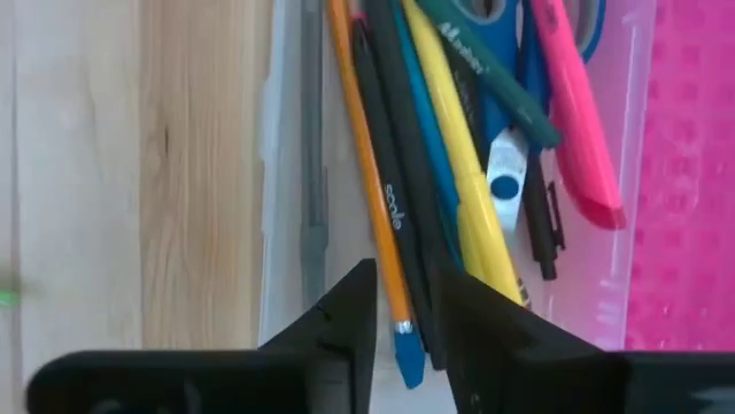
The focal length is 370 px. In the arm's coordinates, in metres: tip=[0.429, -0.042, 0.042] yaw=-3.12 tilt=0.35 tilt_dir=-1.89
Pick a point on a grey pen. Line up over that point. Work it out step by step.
Grey pen: at (315, 234)
Spot straight below the gripper: (382, 253)
Offset right in the image: about -0.027 m
Offset up in the image: about 0.008 m
Image right, in the arm's axes = (cos(yaw), sin(yaw)) = (cos(-3.12), sin(-3.12)) = (-1.000, -0.022)
Image up, in the arm's axes = (-sin(yaw), cos(yaw)) = (0.022, -1.000)
Move = offset right * image right + offset up * image up = -0.027 * (-1.000, -0.022) + 0.008 * (0.022, -1.000) = (0.027, -0.007) m
Target = tip + move = (0.429, -0.042) + (0.027, -0.007) = (0.456, -0.049) m
Distance to move = sqrt(0.027^2 + (-0.007)^2) = 0.028 m
Lined up to begin with (within 0.02 m)? 0.028 >= 0.02, so no
